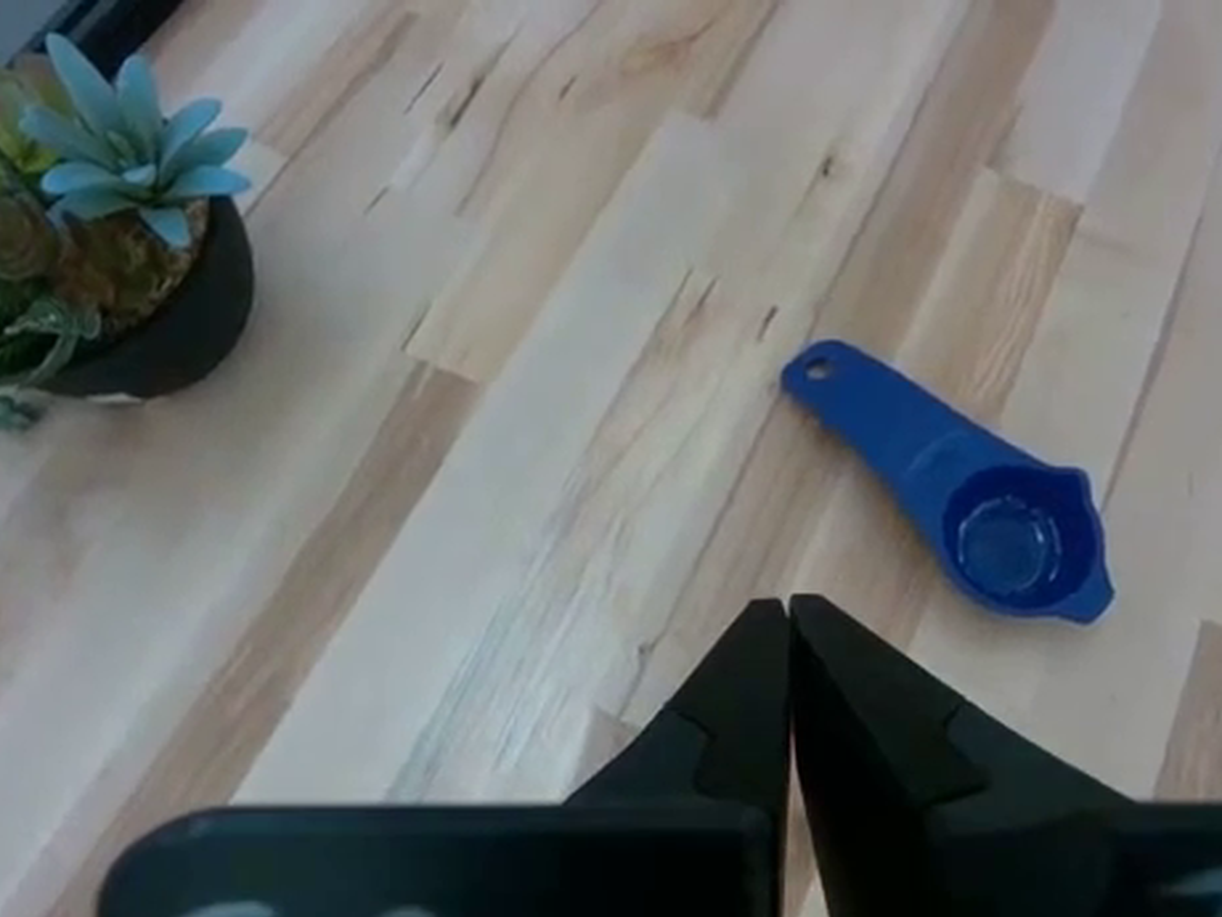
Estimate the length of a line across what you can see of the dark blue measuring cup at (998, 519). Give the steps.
Actual size ~ 10.5 cm
Edge pixels: (826, 426), (1110, 580)
Size in pixels = sqrt((1110 - 826)**2 + (580 - 426)**2) = 323 px
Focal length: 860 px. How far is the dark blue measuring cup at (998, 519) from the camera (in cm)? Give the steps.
Distance = focal length * actual size / size in pixels = 860 * 10.5 / 323 = 28.0 cm
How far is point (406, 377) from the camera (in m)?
0.32
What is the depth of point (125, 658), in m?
0.29
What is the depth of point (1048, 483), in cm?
28.7
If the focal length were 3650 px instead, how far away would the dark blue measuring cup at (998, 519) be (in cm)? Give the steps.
Distance = focal length * actual size / size in pixels = 3650 * 10.5 / 323 = 118.7 cm
